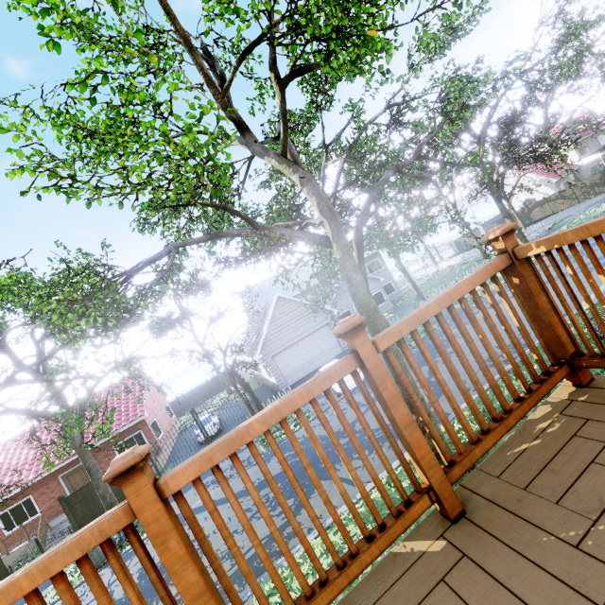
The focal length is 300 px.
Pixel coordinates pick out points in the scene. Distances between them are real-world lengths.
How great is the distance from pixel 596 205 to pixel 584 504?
128 ft

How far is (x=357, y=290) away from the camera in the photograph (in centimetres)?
694

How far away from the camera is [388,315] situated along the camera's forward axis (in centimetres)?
2869

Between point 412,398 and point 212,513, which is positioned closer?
point 212,513

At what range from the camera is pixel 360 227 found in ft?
24.9

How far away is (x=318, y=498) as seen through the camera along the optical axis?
9031 mm

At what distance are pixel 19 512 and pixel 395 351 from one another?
26201 millimetres

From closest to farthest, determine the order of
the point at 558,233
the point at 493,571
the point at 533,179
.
the point at 493,571, the point at 558,233, the point at 533,179

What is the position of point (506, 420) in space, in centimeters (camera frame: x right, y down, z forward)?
(111, 64, 165)

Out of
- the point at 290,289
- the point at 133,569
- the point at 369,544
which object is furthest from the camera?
the point at 290,289

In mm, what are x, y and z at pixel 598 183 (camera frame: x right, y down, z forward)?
(31962, -12795, 32625)

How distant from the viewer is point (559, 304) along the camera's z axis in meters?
12.8

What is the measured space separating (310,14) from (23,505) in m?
28.8

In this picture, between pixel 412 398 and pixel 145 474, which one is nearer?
pixel 145 474

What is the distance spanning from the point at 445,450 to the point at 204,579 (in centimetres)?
121

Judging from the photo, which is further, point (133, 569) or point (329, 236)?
point (133, 569)

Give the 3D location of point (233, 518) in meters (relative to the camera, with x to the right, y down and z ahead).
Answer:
(-2.35, 7.42, 10.39)

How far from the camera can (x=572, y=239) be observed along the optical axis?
1.55 metres

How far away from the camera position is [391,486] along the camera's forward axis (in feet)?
25.8

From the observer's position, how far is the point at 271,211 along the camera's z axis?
1634 cm

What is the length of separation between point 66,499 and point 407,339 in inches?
801

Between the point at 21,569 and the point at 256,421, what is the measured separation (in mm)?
923

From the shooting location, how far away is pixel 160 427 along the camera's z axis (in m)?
23.9
